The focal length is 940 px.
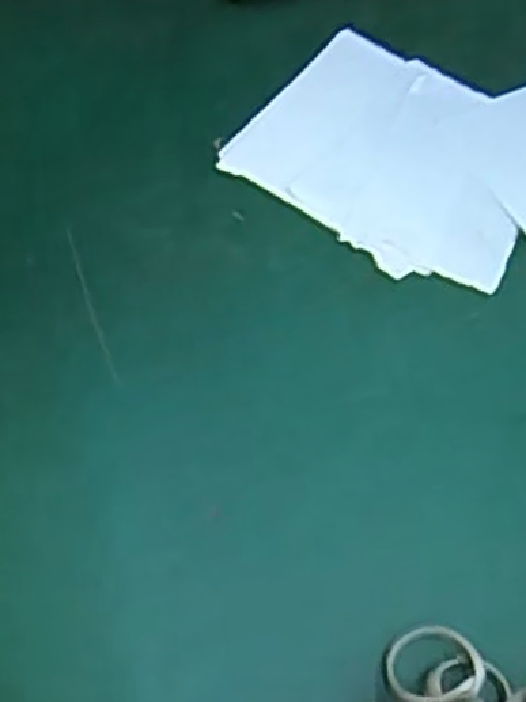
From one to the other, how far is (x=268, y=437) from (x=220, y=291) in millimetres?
48

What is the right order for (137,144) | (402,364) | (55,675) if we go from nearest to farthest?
(55,675) → (402,364) → (137,144)

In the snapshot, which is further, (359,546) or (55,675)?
(359,546)

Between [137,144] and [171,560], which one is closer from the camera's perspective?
[171,560]

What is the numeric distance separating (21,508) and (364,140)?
0.16 metres

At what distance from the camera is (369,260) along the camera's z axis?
0.954 feet

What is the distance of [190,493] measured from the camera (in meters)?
0.25

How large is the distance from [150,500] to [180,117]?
132mm

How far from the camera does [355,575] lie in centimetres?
24.3

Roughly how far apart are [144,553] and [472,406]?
0.328ft

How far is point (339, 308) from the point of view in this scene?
0.928ft

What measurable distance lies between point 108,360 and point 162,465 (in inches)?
1.42

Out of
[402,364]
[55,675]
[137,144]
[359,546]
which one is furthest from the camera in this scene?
[137,144]

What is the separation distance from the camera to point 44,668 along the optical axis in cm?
22.4

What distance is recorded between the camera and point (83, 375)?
266mm

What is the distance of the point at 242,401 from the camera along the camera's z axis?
26.6cm

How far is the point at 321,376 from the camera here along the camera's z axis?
0.27 m

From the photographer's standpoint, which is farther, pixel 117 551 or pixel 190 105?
pixel 190 105

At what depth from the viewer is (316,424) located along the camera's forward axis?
0.26 metres

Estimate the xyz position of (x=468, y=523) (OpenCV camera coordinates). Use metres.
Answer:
(0.054, 0.046, 0.251)

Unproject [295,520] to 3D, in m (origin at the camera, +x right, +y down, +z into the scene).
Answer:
(0.009, 0.045, 0.251)

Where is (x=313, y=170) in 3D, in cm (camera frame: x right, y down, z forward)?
(1.6, -5.7, 30.2)
